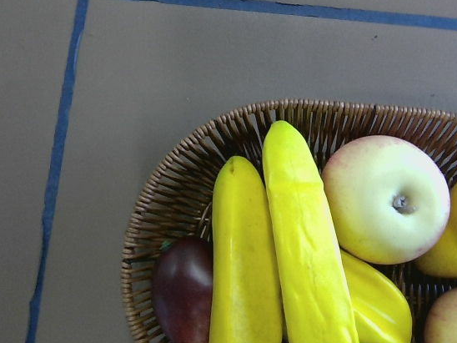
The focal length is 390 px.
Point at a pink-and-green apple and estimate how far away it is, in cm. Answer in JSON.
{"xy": [386, 189], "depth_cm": 22.1}
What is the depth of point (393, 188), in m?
0.221
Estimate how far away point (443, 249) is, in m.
0.246
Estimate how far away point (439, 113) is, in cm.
25.7
